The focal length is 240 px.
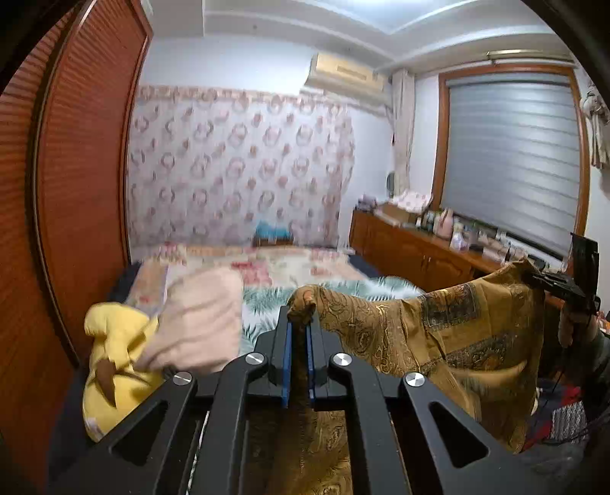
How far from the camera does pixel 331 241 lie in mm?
2500

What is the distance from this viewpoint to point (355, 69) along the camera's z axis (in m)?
1.794

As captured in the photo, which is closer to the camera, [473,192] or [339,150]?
[473,192]

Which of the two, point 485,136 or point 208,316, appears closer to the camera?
point 208,316

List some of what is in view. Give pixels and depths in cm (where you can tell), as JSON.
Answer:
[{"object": "folded beige cloth", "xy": [202, 324], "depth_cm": 36.9}, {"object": "yellow plush toy", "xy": [114, 354], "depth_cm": 33.9}, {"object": "mustard-gold patterned garment", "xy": [439, 335]}]

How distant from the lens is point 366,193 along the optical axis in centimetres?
247.5

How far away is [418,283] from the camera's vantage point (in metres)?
1.691

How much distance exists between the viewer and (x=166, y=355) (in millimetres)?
307

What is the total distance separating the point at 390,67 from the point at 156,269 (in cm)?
278.5

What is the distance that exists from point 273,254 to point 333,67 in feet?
6.241

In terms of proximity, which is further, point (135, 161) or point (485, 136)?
point (135, 161)

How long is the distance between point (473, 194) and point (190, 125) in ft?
8.313

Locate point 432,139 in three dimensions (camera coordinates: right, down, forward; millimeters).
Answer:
(1296, -1159, 1844)

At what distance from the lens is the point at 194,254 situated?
4.371ft

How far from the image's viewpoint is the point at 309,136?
2074mm

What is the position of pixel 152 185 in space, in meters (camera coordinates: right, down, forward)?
(-1.320, -0.645, 1.756)

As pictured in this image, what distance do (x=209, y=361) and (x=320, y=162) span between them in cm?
219.9

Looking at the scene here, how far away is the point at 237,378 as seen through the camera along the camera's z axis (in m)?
0.059
